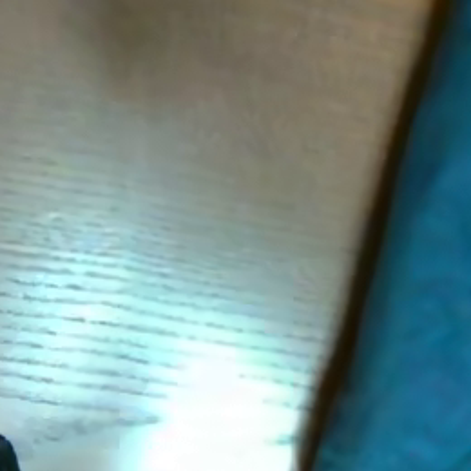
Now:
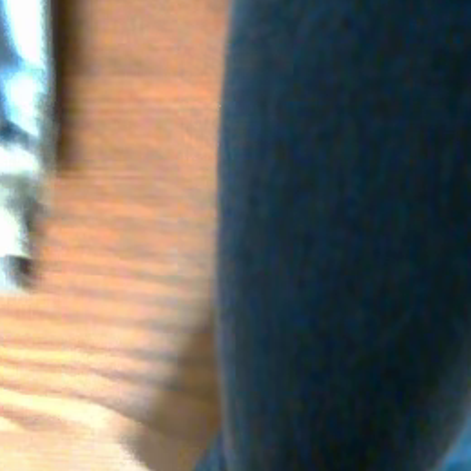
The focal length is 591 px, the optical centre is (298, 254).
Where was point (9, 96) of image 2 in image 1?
out of view
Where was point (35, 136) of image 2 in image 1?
out of view
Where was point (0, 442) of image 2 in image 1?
out of view
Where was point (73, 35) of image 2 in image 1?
out of view
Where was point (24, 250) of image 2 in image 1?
out of view
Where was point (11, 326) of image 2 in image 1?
out of view
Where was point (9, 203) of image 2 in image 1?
out of view
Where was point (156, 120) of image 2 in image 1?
out of view
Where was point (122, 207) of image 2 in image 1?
out of view
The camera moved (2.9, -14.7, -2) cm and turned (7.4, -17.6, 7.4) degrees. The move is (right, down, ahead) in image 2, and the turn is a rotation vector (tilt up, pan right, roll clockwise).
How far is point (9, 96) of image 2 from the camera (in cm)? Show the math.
Match in image 1: out of view, so can't triangulate
Depth: about 18.2 cm
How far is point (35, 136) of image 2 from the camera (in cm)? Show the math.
Match in image 1: out of view, so can't triangulate
Depth: about 18.5 cm
